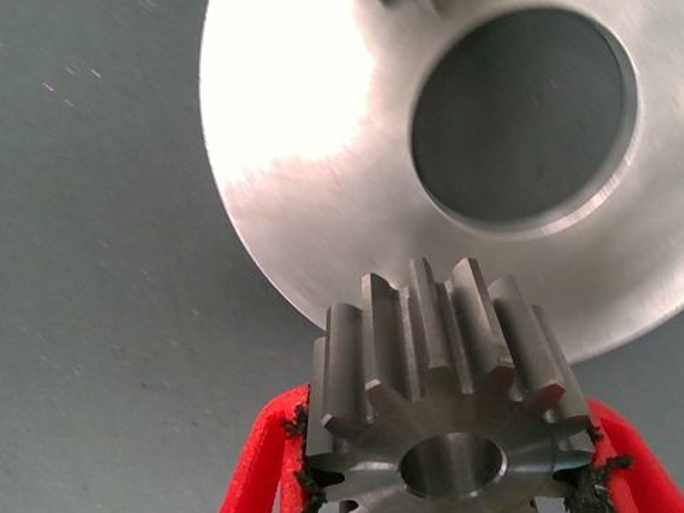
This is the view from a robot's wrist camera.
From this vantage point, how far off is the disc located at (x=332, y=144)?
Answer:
Roughly 12.1 centimetres.
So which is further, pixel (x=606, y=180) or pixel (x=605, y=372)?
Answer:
The more distant is pixel (x=605, y=372).
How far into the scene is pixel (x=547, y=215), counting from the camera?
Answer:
The camera is 13.3 centimetres from pixel (x=547, y=215).
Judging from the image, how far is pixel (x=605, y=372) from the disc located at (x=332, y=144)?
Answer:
Close to 10.7 centimetres.
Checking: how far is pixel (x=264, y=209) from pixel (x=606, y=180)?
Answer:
8.1 centimetres
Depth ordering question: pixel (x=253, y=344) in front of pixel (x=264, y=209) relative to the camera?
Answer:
No
